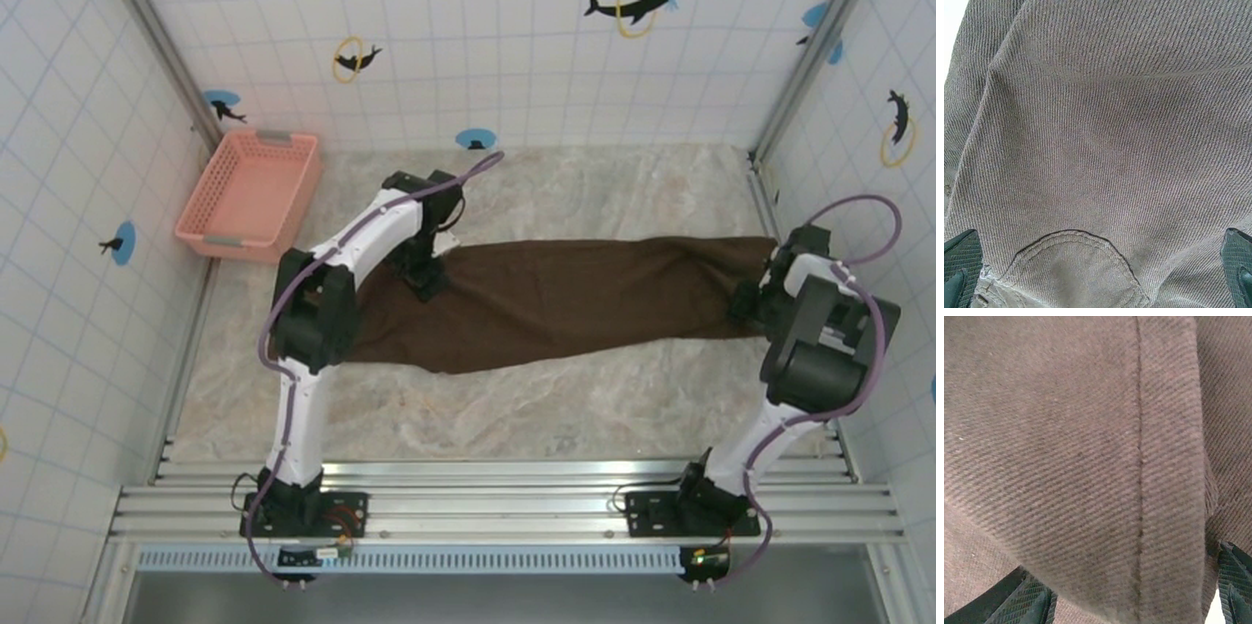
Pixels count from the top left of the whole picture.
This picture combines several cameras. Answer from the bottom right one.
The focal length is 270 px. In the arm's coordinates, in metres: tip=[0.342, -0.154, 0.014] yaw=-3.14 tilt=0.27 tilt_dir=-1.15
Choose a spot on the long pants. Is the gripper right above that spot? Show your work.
Long pants: pixel (1138, 464)
Going straight down, the gripper lands at: (1138, 558)
Gap right in the image ≈ 0.002 m
Gap up in the image ≈ 0.039 m
Image right, in the arm's axes = (cos(yaw), sin(yaw)) = (cos(-3.14), sin(-3.14)) = (-1.000, -0.002)
Image up, in the arm's axes = (-sin(yaw), cos(yaw)) = (0.002, -1.000)
Move = gap right × image right + gap up × image up = 0.002 × (-1.000, -0.002) + 0.039 × (0.002, -1.000) = (-0.002, -0.039) m
Target = tip + move = (0.342, -0.154) + (-0.002, -0.039) = (0.340, -0.193) m
Length of the move = √((-0.002)² + (-0.039)²) = 0.039 m
Lined up (within 0.02 m)? 0.039 ≥ 0.02, so no
